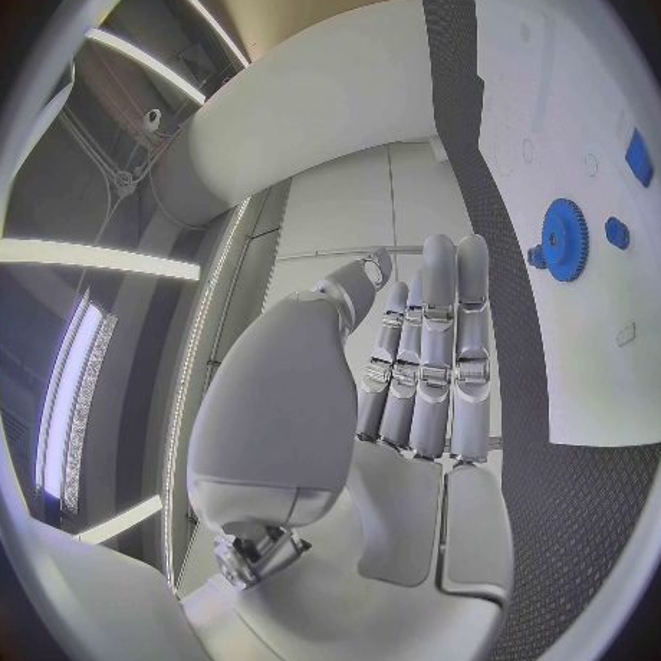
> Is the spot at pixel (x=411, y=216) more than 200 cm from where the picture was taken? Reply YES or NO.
NO.
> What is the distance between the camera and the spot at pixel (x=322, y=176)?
Around 149.7 cm.
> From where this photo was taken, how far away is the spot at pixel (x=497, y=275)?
Around 25.6 cm.
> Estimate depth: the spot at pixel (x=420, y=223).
Around 106.5 cm.
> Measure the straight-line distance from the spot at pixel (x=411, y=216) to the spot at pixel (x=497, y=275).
Around 100.9 cm.
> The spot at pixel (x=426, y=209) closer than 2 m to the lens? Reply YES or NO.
YES.
